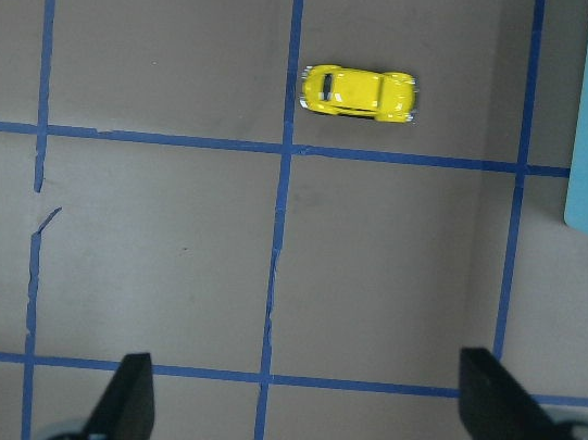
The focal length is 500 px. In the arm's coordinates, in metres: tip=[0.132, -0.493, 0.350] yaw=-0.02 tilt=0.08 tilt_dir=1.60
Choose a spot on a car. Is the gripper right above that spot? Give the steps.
Car: at (334, 89)
Going straight down, the gripper lands at: (280, 230)
Error right in the picture ≈ 0.053 m
Error up in the picture ≈ 0.138 m
Picture right, in the arm's axes = (cos(yaw), sin(yaw)) = (cos(-0.02), sin(-0.02)) = (1.000, -0.020)
Picture up, in the arm's axes = (-sin(yaw), cos(yaw)) = (0.020, 1.000)
Move = error right × picture right + error up × picture up = 0.053 × (1.000, -0.020) + 0.138 × (0.020, 1.000) = (0.056, 0.137) m
Target = tip + move = (0.132, -0.493) + (0.056, 0.137) = (0.188, -0.356) m
Distance to move = √(0.056² + 0.137²) = 0.148 m
Lined up (within 0.02 m)? 0.148 ≥ 0.02, so no
